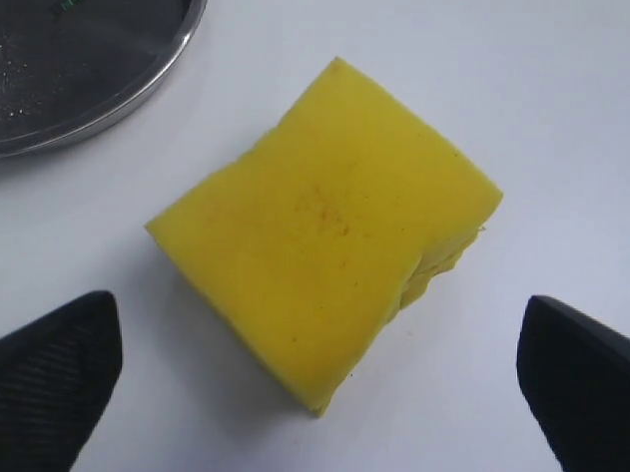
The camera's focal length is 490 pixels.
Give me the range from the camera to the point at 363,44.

308 mm

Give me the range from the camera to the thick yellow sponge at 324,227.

194 mm

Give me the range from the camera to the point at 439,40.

310 mm

